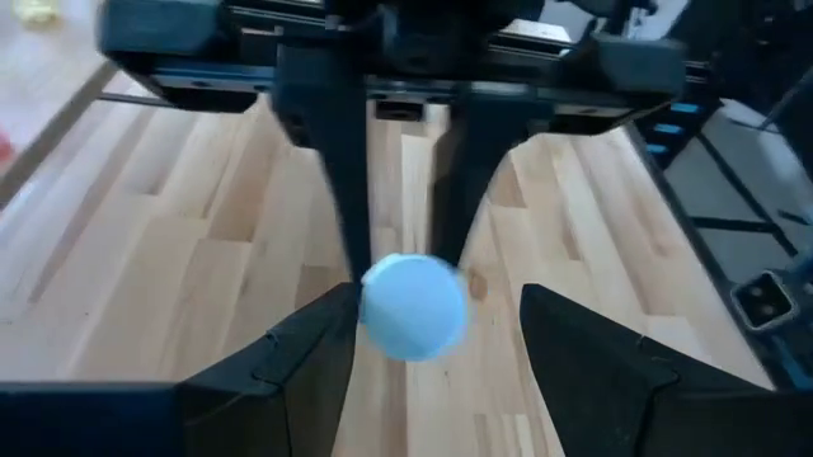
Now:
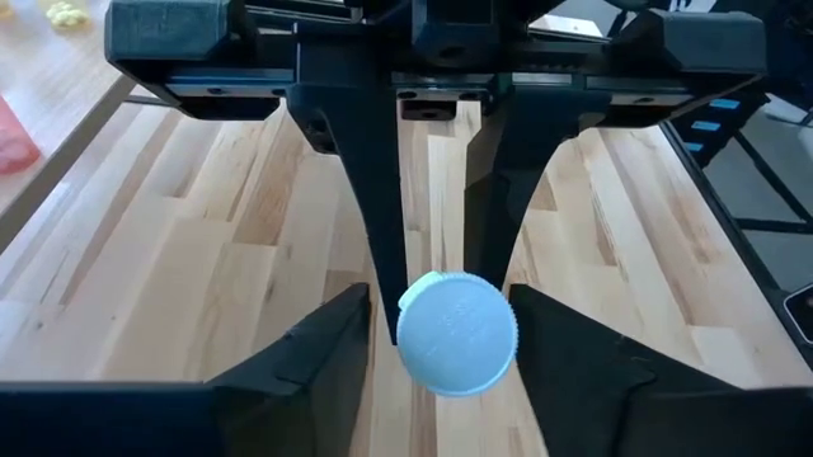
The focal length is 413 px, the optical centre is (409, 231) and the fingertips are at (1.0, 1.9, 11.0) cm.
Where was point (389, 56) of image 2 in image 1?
[362, 60]
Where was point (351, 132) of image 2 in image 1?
[326, 128]
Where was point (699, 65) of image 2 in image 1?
[630, 84]
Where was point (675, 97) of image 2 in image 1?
[614, 109]
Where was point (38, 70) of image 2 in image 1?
[7, 65]
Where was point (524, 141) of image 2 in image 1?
[482, 143]
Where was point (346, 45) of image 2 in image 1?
[323, 48]
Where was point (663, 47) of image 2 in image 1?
[600, 68]
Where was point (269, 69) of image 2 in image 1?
[251, 66]
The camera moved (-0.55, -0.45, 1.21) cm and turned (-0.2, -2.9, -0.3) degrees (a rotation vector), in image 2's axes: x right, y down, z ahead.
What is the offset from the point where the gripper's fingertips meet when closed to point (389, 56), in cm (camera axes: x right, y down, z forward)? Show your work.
Match in image 1: (362, 60)
Lens distortion: small
With the camera's turn undone = (362, 60) rotated by (0.2, 2.9, 0.3) degrees = (384, 59)
Disparity in x = 384 − 389 = -5 px, too small to triangulate
Depth by eye ≈ 12.2 cm
Right of the camera = (x − centre x) × depth / focal length = (389 − 409) × 12.2 / 413 = -0.6 cm
Down from the camera = (y − centre y) × depth / focal length = (56 − 231) × 12.2 / 413 = -5.2 cm
From the fingertips = (right, down, depth) − fingertips = (-0.6, -5.2, 12.2) − (1.0, 1.9, 11.0) = (-1.6, -7.1, 1.2) cm
If I closed now, would that point be between the fingertips? no
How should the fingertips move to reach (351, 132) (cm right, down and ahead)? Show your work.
Match in image 1: (326, 128)
Lens distortion: small
With the camera's turn undone = (326, 128) rotated by (0.2, 2.9, 0.3) degrees = (348, 127)
Disparity in y = 127 − 132 = -5 px, too small to triangulate
Depth by eye ≈ 11.8 cm
Right of the camera = (x − centre x) × depth / focal length = (351 − 409) × 11.8 / 413 = -1.7 cm
Down from the camera = (y − centre y) × depth / focal length = (132 − 231) × 11.8 / 413 = -2.8 cm
From the fingertips = (right, down, depth) − fingertips = (-1.7, -2.8, 11.8) − (1.0, 1.9, 11.0) = (-2.7, -4.7, 0.8) cm
If I closed now, would that point be between the fingertips? no
